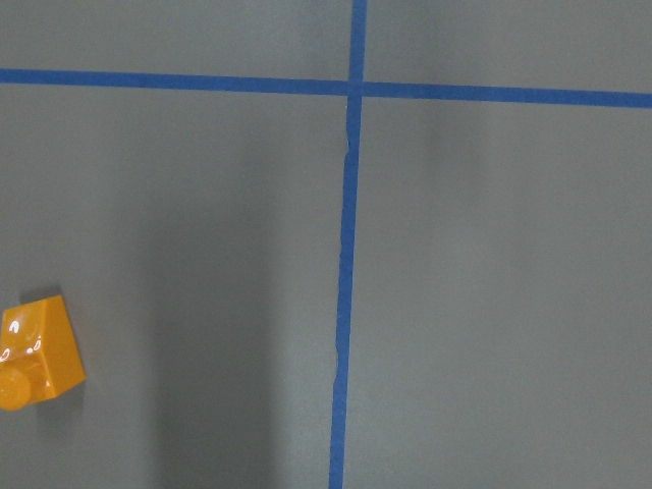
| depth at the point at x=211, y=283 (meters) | 0.33 |
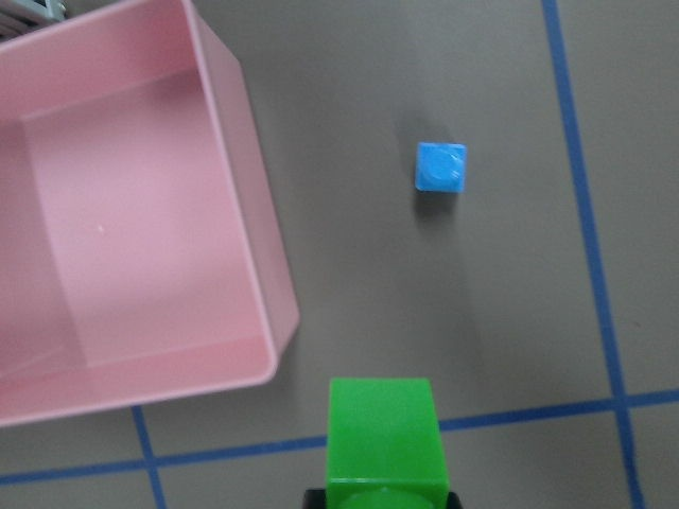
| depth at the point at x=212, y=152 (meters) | 0.40 |
